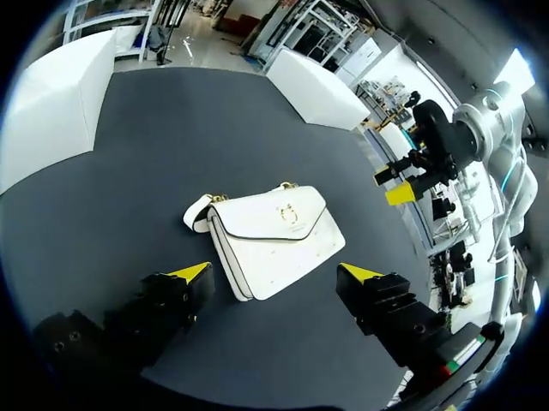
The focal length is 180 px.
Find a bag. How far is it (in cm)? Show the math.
Pixel: (272, 238)
Opposite edges: (245, 197), (300, 278)
Apparent size = √((300 − 245)² + (278 − 197)²) = 98 px
Real size ≈ 13.6 cm
Distance = focal length × real size ÷ apparent size = 180 × 13.6 ÷ 98 = 25.0 cm
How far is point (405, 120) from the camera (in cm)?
394.5
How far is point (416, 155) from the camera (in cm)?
21.7
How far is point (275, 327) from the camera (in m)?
0.23
